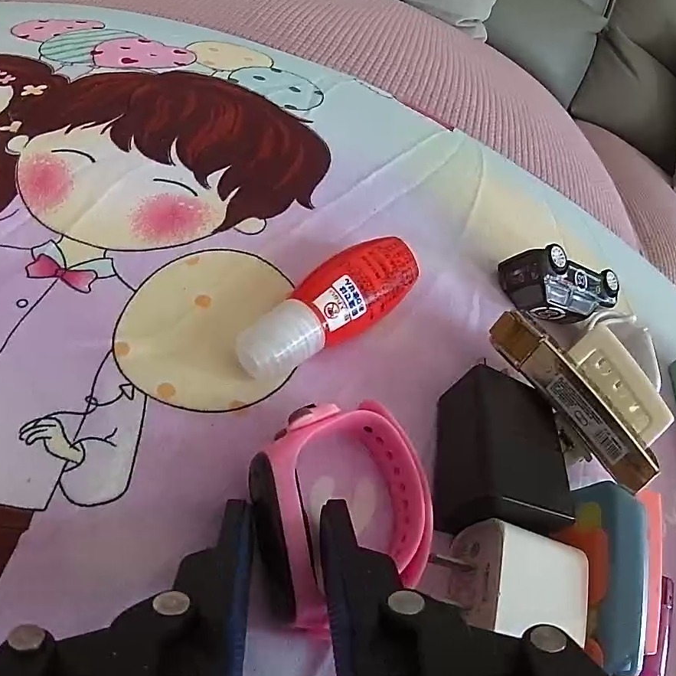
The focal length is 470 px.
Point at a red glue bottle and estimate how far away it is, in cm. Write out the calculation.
Location: (365, 281)
Endpoints: (305, 279), (348, 337)
Size in pixels = √((348 - 305)² + (337 - 279)²) = 72 px
Real size ≈ 2.4 cm
Distance = focal length · real size / size in pixels = 470 · 2.4 / 72 = 15.7 cm
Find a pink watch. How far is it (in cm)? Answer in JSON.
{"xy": [280, 519], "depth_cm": 11.0}
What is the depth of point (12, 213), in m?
0.148
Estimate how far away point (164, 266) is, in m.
0.157
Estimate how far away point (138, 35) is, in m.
0.237
